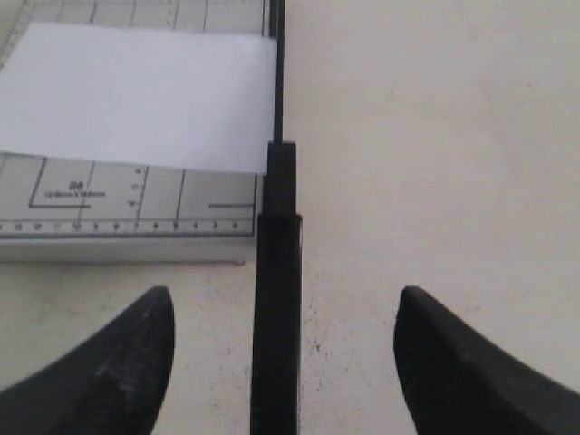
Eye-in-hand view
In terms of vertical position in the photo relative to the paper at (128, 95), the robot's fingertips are further down.
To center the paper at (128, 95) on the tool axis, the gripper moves 0.10 m left and 0.04 m up.
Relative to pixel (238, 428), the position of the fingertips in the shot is higher.
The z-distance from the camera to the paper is 0.27 m.
